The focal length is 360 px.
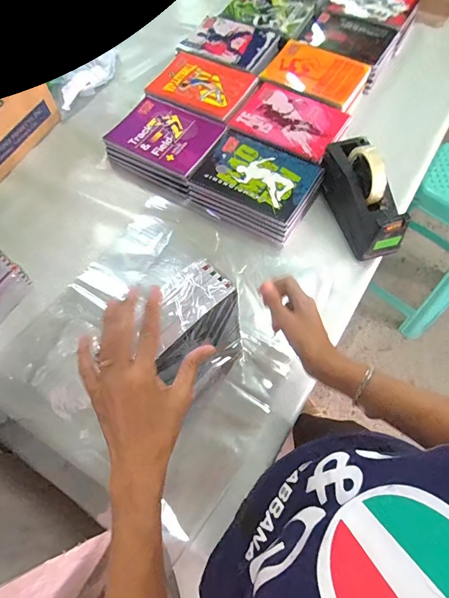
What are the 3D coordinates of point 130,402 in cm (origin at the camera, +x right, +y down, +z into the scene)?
(-8.3, 9.1, 31.7)

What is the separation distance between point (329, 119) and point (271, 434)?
0.576 meters

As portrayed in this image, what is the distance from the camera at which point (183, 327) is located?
0.377m

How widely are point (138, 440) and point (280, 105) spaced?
2.174 ft

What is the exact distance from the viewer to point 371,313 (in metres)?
1.397

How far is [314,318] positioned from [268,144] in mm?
392

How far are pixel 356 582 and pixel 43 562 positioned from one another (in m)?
0.435

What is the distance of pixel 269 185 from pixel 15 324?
0.481 metres

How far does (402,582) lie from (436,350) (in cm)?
128.7

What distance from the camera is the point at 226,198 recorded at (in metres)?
0.637

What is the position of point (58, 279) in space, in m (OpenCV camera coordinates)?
(-0.285, -0.034, 0.614)

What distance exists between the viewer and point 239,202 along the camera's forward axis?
630 mm

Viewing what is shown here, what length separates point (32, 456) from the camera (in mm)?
496

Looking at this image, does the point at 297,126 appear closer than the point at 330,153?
No

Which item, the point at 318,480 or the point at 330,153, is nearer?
the point at 318,480

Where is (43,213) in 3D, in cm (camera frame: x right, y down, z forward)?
(-33.4, -15.9, 66.2)

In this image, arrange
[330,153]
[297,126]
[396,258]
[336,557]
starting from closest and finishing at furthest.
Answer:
[336,557]
[330,153]
[297,126]
[396,258]

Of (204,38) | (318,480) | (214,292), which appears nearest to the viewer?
(318,480)

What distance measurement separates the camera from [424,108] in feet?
2.415

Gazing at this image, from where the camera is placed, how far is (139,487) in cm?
30.5

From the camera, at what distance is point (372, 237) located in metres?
0.576

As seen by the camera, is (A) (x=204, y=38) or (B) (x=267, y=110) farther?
(A) (x=204, y=38)

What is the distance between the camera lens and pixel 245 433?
504mm
